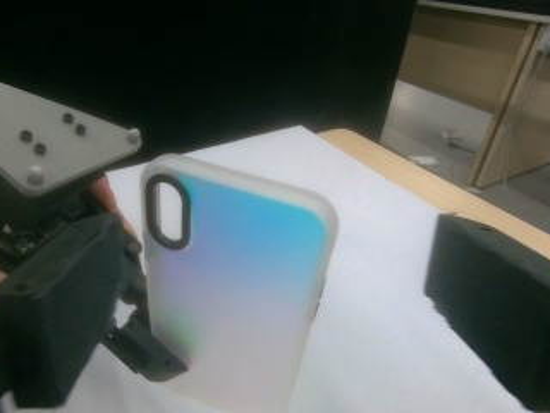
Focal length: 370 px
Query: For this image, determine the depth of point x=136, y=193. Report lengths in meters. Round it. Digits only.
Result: 0.44
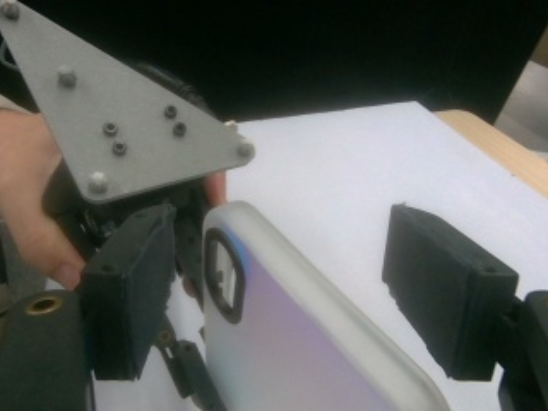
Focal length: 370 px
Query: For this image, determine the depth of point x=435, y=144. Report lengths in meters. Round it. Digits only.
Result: 0.49
